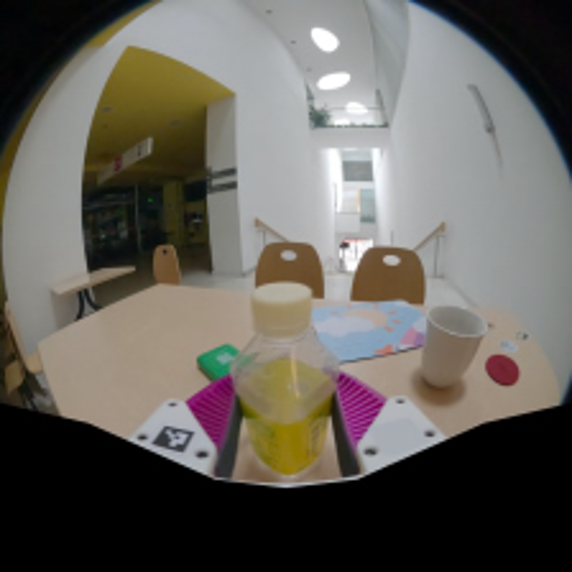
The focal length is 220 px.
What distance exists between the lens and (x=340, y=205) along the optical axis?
23.170 feet

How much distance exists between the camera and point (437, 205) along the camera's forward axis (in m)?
3.011

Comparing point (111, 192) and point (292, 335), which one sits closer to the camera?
point (292, 335)

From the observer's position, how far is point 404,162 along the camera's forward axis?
4.470 m

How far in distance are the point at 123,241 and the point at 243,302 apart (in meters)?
8.220

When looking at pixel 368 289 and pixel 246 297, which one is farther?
pixel 368 289

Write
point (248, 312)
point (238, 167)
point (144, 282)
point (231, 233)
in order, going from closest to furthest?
point (248, 312) → point (238, 167) → point (231, 233) → point (144, 282)

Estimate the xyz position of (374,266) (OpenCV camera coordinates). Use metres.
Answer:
(0.402, -0.084, 0.970)

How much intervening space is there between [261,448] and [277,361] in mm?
85

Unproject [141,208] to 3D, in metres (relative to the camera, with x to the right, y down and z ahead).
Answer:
(-5.246, -2.795, 6.495)

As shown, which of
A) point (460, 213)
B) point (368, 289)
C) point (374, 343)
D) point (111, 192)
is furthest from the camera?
point (111, 192)

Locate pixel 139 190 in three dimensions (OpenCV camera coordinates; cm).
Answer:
(-532.7, -343.6, 621.8)

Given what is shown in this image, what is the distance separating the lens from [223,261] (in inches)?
145.27

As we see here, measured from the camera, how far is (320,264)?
107.2 centimetres

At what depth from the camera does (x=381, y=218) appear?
6668mm

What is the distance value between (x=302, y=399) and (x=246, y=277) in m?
3.591

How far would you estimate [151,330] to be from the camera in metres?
0.417

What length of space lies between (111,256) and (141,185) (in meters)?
2.800

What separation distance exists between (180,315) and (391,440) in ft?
1.722

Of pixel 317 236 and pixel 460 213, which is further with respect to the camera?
pixel 317 236

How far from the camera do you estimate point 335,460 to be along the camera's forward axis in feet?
0.516

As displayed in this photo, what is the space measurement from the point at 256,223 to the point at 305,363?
3.779m

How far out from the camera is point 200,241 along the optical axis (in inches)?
290.63
